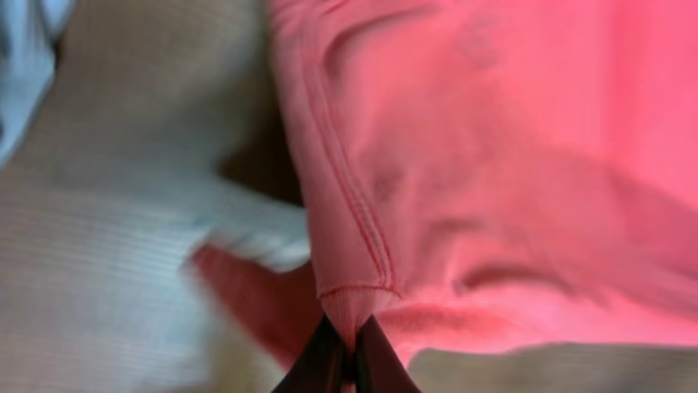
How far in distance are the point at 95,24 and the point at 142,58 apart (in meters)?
0.03

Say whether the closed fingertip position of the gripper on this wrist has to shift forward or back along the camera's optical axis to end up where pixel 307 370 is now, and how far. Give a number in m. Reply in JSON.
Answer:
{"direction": "back", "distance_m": 0.035}

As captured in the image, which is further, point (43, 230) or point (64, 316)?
point (64, 316)

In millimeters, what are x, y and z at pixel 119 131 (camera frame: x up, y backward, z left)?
(42, -225, 148)

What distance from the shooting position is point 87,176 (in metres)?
0.23

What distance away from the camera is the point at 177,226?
25.8 cm

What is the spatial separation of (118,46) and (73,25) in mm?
23

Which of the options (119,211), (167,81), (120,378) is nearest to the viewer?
(167,81)

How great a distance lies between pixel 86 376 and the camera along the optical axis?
284 mm

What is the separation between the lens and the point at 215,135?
24.2 centimetres

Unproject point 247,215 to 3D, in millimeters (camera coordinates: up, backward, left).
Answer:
(-14, -269, 78)

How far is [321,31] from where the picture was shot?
0.23m

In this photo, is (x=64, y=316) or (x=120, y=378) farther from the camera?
(x=120, y=378)

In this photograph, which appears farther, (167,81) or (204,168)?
(204,168)

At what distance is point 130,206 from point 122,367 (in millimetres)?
146

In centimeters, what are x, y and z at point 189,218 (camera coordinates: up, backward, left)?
(-1.6, -25.8, 11.8)

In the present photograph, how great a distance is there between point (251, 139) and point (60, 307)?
0.619 feet

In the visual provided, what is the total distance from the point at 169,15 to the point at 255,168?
0.352 ft

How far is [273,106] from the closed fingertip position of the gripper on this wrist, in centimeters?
18.5

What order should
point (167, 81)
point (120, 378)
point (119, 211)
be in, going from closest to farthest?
point (167, 81)
point (119, 211)
point (120, 378)

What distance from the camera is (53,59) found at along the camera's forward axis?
0.654 feet

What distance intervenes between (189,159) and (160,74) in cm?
5.6

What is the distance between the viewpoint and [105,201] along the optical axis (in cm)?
23.9

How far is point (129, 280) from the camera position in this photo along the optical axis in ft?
0.86

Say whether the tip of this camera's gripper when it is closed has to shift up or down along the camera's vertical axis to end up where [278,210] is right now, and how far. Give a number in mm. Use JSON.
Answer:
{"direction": "up", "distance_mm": 24}

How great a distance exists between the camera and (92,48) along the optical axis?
205 mm

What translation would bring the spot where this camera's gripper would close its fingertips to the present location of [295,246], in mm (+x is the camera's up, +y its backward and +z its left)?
(-6, -194, 44)
